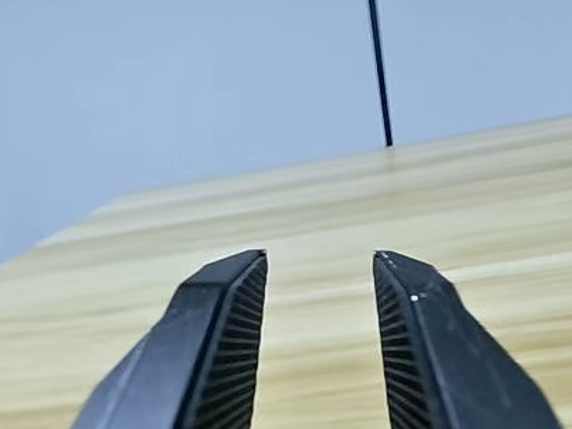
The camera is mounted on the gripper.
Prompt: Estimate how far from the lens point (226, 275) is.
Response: 0.08 m.

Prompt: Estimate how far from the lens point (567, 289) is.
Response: 0.25 m.

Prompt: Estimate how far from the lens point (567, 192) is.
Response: 0.40 m.

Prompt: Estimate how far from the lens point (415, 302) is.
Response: 0.07 m.

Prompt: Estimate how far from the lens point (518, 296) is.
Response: 0.25 m.

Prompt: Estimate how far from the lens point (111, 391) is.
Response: 0.06 m.

